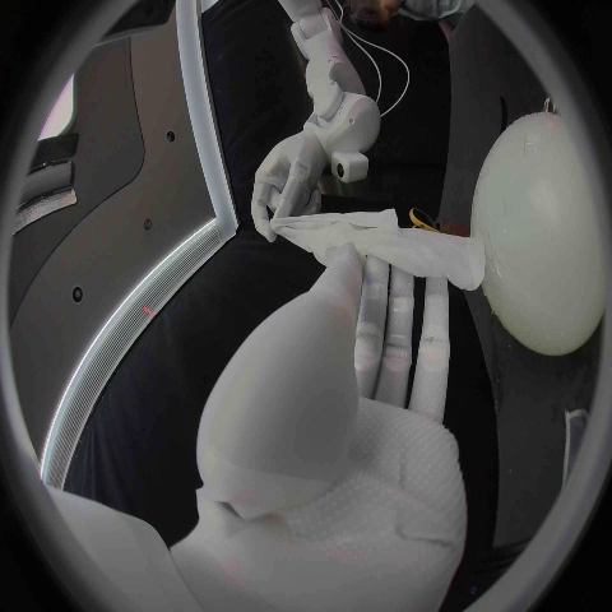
Question: Is the surface at [168, 425] in excess of 300mm from the lens? Reply YES or NO.
Answer: YES

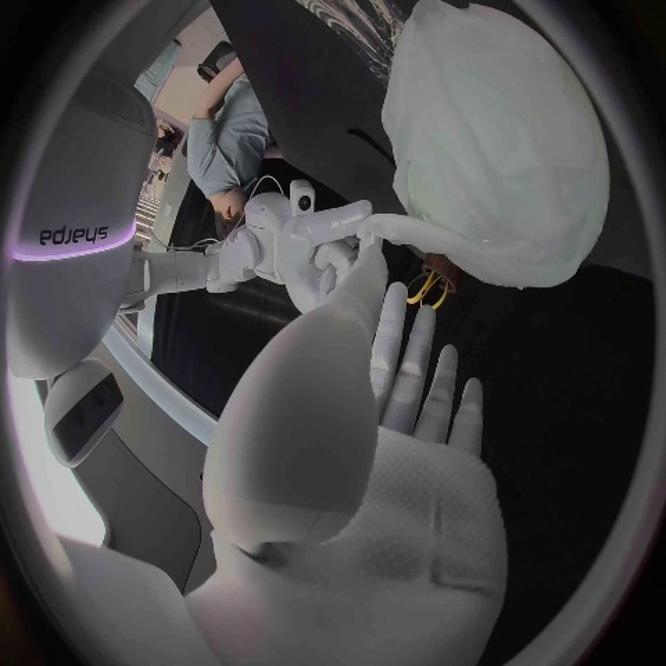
Question: Is the surface at [179, 387] in excess of 3000mm from the lens? Reply YES or NO.
Answer: NO

